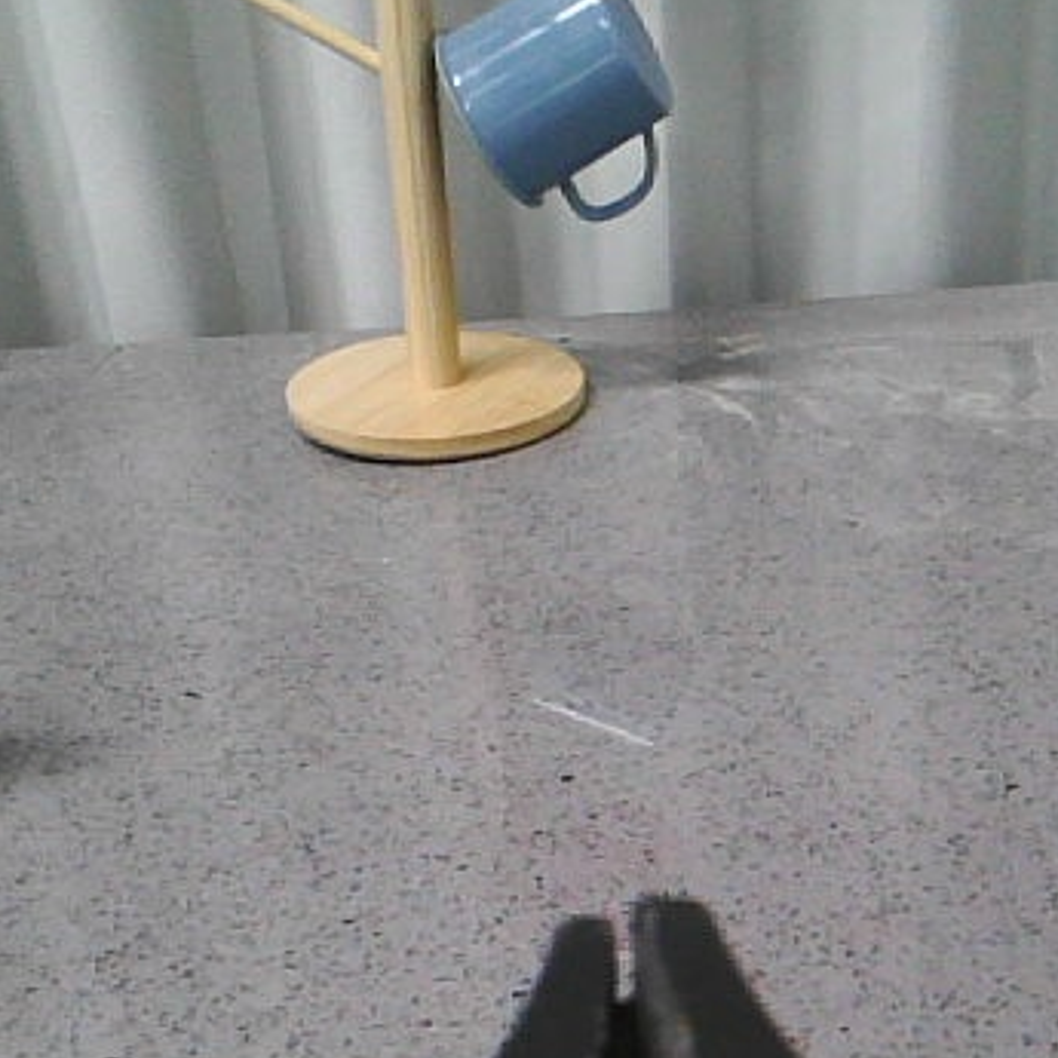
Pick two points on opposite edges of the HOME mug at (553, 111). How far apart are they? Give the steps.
Real span ≈ 7.7 cm
Edge pixels: (482, 153), (654, 53)
Span in pixels = √((654 - 482)² + (153 - 53)²) = 199 px
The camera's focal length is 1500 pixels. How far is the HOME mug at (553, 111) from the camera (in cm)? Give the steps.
Distance from the camera = focal length × real span / span in pixels = 1500 × 7.7 / 199 = 58.0 cm
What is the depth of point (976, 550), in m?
0.495
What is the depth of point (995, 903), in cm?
33.3
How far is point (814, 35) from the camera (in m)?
0.726
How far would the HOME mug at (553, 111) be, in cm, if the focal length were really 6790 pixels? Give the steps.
Distance from the camera = focal length × real span / span in pixels = 6790 × 7.7 / 199 = 262.7 cm
